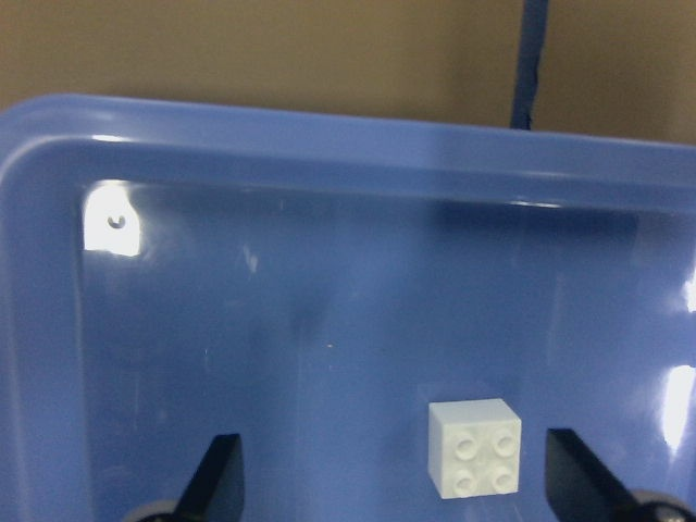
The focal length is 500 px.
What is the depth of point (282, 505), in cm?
21.3
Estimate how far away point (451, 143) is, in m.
0.164
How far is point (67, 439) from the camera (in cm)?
18.9
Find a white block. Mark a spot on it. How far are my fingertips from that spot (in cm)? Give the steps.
Where the fingertips would meet: pixel (390, 443), depth ≈ 16.0 cm
White block: pixel (474, 437), depth ≈ 19.6 cm
Forward = object depth - fingertip depth = 19.6 - 16.0 = 3.6 cm
Right of the fingertips ≈ 3.6 cm
Down from the fingertips ≈ 1.1 cm
Total distance = √(forward² + right² + down²) = √(3.6² + 3.6² + 1.1²) = 5.2 cm
